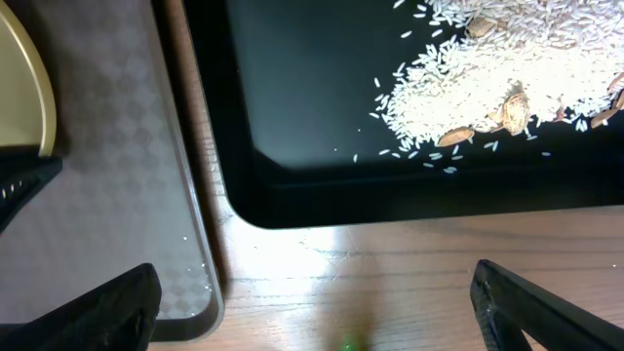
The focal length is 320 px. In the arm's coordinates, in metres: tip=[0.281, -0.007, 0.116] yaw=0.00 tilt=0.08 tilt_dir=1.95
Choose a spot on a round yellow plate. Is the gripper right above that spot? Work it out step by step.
Round yellow plate: at (26, 97)
Going straight down, the gripper lands at: (315, 159)
Gap right in the picture ≈ -0.188 m
Gap up in the picture ≈ 0.040 m
Picture right, in the arm's axes = (cos(yaw), sin(yaw)) = (cos(0.00), sin(0.00)) = (1.000, 0.000)
Picture up, in the arm's axes = (-sin(yaw), cos(yaw)) = (0.000, 1.000)
Move = gap right · picture right + gap up · picture up = -0.188 · (1.000, 0.000) + 0.040 · (0.000, 1.000) = (-0.188, 0.040) m
Target = tip + move = (0.281, -0.007) + (-0.188, 0.040) = (0.093, 0.033) m
Distance to move = √((-0.188)² + 0.040²) = 0.192 m
Lined up (within 0.02 m)? 0.192 ≥ 0.02, so no
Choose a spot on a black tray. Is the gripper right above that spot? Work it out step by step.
Black tray: at (293, 55)
Going straight down, the gripper lands at: (315, 159)
Gap right in the picture ≈ -0.013 m
Gap up in the picture ≈ 0.066 m
Picture right, in the arm's axes = (cos(yaw), sin(yaw)) = (cos(0.00), sin(0.00)) = (1.000, 0.000)
Picture up, in the arm's axes = (-sin(yaw), cos(yaw)) = (0.000, 1.000)
Move = gap right · picture right + gap up · picture up = -0.013 · (1.000, 0.000) + 0.066 · (0.000, 1.000) = (-0.013, 0.066) m
Target = tip + move = (0.281, -0.007) + (-0.013, 0.066) = (0.268, 0.059) m
Distance to move = √((-0.013)² + 0.066²) = 0.067 m
Lined up (within 0.02 m)? 0.067 ≥ 0.02, so no
